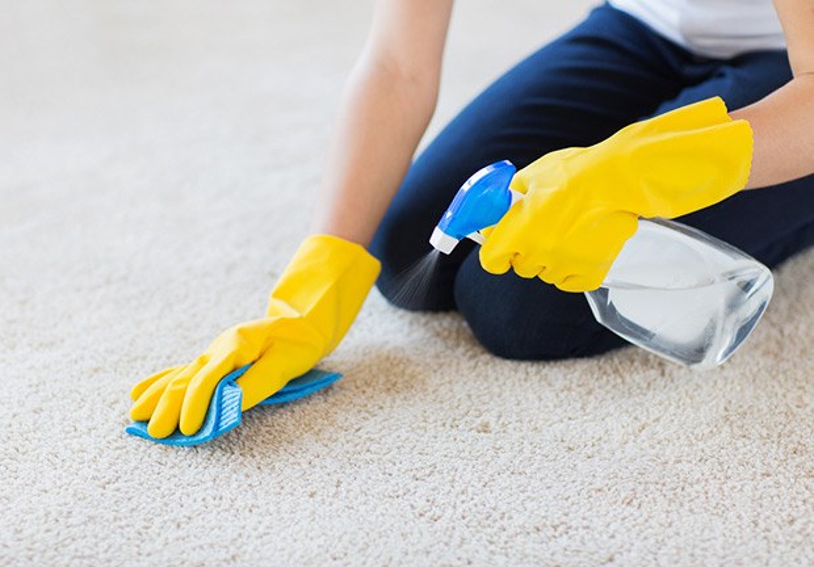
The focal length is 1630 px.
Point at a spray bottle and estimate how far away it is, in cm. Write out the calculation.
Position in the image: (645, 277)
Edges: (453, 201), (755, 322)
Apparent size = sqrt((755 - 453)^2 + (322 - 201)^2) = 325 px
Real size: about 26.2 cm
Distance = focal length * real size / apparent size = 1630 * 26.2 / 325 = 131.4 cm
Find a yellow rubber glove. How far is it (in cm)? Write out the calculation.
Position in the image: (617, 194)
Edges: (481, 263), (749, 126)
Apparent size = sqrt((749 - 481)^2 + (263 - 126)^2) = 301 px
Real size: about 21.3 cm
Distance = focal length * real size / apparent size = 1630 * 21.3 / 301 = 115.3 cm
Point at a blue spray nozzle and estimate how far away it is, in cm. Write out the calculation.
Position in the image: (475, 206)
Edges: (436, 248), (514, 166)
Apparent size = sqrt((514 - 436)^2 + (248 - 166)^2) = 113 px
Real size: about 7.9 cm
Distance = focal length * real size / apparent size = 1630 * 7.9 / 113 = 114.0 cm
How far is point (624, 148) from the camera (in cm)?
114.8
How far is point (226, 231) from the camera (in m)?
1.613
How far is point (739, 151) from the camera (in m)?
1.165
